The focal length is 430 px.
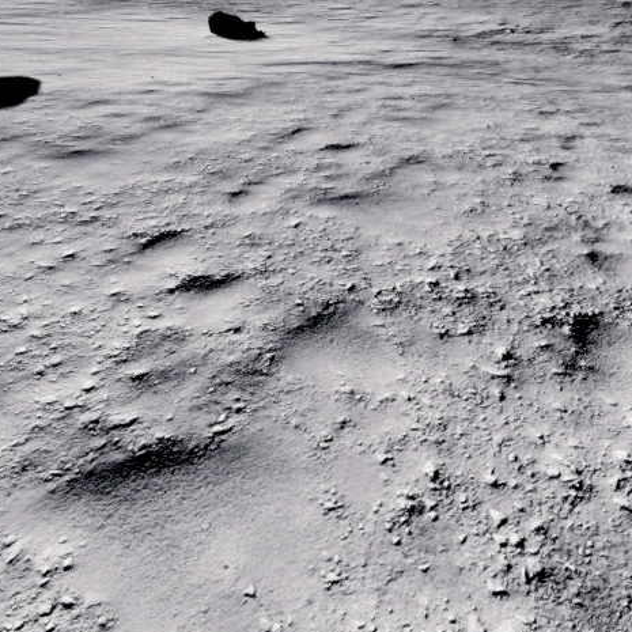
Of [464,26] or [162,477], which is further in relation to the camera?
[464,26]

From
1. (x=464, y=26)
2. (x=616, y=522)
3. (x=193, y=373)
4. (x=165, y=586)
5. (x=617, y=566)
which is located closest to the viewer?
(x=165, y=586)

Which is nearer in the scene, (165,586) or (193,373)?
(165,586)

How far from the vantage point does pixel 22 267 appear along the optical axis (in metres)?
4.16

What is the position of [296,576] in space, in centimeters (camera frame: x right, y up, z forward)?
(-9, -125, 196)

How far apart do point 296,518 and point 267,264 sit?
104 inches

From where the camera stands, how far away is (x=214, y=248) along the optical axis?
454cm

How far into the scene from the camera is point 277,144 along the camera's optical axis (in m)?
7.17

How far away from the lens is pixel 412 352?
3.32 metres

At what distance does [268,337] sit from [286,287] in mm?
729

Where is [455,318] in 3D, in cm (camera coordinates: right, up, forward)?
(119, -4, 370)

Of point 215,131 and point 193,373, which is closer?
point 193,373

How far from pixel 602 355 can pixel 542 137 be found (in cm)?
628

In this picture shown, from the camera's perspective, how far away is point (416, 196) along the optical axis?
18.7 feet

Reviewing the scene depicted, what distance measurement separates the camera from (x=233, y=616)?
5.95 ft

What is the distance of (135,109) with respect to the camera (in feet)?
27.8

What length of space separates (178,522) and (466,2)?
3560cm

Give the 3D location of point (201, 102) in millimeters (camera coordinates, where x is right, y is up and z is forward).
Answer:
(-2277, 4183, 9158)

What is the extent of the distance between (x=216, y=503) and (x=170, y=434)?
0.58 meters

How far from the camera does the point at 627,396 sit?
305 cm

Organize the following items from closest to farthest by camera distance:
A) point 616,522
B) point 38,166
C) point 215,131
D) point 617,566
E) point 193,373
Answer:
point 617,566 → point 616,522 → point 193,373 → point 38,166 → point 215,131

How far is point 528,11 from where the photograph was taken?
27.5m

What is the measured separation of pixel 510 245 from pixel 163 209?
3.92 metres
